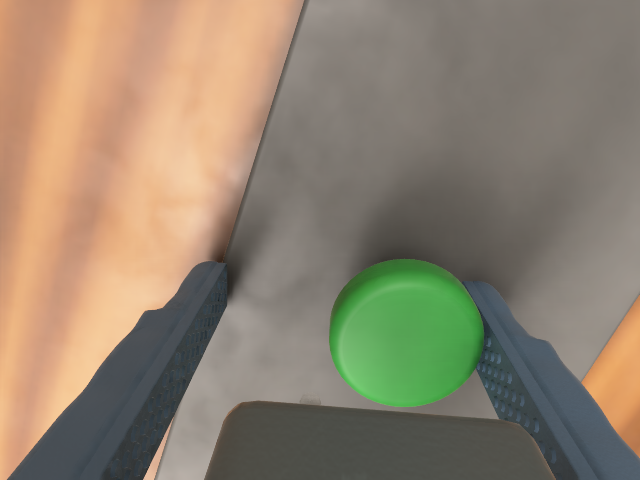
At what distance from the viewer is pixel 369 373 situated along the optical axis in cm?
13.6

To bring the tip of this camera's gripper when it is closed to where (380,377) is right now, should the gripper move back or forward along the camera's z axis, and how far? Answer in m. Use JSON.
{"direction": "back", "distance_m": 0.031}

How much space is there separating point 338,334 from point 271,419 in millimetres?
88

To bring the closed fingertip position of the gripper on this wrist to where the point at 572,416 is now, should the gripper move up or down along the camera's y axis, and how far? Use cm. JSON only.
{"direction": "down", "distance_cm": 1.8}

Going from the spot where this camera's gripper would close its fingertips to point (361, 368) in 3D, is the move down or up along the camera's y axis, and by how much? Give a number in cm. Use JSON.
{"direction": "down", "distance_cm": 1.8}

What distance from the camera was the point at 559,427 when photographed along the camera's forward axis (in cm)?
9.6

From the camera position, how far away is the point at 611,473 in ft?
0.275

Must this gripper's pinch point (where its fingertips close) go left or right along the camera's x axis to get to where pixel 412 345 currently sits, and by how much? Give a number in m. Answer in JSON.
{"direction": "right", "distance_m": 0.018}

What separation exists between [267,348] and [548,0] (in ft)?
0.469

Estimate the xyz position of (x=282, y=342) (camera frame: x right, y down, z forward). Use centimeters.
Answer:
(-1.4, 3.8, 17.5)

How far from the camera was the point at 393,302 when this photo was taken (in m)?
0.128

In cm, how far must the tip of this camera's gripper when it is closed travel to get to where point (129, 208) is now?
8.1

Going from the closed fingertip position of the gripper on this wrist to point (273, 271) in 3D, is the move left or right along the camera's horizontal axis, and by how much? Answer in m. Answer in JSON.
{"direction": "left", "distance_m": 0.024}

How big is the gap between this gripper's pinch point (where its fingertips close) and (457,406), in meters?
0.065

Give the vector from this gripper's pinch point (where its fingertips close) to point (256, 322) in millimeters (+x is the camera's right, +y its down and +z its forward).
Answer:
(-31, 11, 5)

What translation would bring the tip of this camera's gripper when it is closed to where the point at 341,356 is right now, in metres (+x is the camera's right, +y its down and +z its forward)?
(-0.002, 0.014, -0.033)

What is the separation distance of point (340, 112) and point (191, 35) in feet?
0.172

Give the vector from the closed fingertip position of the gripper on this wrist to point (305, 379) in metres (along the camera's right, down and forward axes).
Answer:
(-0.013, 0.034, 0.013)

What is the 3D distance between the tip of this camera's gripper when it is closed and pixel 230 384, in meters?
0.058

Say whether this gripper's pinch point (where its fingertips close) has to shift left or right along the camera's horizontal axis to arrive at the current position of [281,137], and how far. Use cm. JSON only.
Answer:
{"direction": "left", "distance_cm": 2.0}
